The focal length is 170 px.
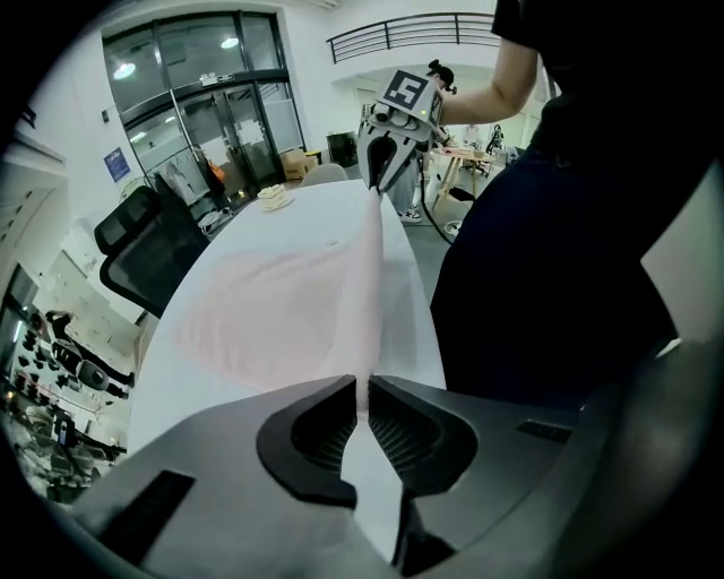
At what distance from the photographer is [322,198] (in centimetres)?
58.3

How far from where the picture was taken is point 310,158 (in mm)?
3243

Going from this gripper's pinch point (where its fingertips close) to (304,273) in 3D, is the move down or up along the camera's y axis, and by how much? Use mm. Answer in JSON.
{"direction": "up", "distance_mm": 87}

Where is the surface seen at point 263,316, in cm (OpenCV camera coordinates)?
(-17.9, 4.9, 28.3)

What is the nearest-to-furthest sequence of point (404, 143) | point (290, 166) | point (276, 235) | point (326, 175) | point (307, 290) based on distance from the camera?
1. point (404, 143)
2. point (307, 290)
3. point (276, 235)
4. point (326, 175)
5. point (290, 166)

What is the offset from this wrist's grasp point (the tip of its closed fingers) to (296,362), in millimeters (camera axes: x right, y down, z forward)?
(-102, 53, 118)

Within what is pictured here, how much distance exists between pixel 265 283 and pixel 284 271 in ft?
0.157

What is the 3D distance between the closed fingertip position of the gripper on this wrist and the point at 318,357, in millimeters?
147

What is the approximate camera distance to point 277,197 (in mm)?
574

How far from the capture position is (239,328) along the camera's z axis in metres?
0.271

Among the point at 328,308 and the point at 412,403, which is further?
the point at 328,308

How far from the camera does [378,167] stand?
25.4 cm

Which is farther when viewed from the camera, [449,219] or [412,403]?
[449,219]

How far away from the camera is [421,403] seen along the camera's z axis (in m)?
0.067

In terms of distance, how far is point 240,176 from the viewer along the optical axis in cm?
266.1

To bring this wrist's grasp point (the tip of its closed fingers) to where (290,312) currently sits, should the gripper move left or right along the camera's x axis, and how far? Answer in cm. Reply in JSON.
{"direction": "left", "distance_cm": 13.2}

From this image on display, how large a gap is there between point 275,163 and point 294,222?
13.663ft

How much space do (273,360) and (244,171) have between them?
13.839 ft

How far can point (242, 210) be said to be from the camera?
2.149ft

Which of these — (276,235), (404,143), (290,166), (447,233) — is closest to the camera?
(404,143)

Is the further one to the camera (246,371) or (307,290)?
(307,290)

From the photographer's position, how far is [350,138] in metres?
3.306

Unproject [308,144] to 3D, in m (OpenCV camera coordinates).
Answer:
(-1.361, -3.726, 3.465)

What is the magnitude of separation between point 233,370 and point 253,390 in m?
0.056

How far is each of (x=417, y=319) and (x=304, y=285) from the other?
8.38 inches

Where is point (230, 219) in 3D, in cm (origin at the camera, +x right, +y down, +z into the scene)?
(-236.5, -125.4, 249.5)

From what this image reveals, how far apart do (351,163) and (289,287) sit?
4.547 m
